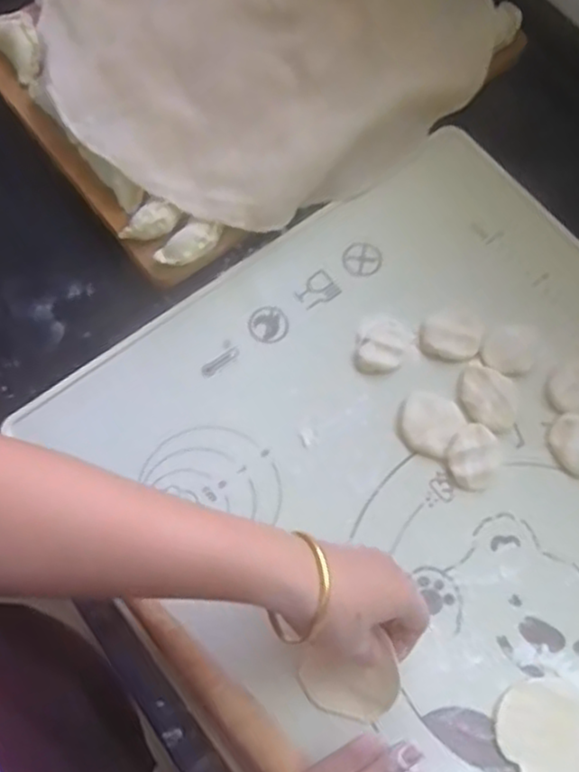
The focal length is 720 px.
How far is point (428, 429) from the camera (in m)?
0.51
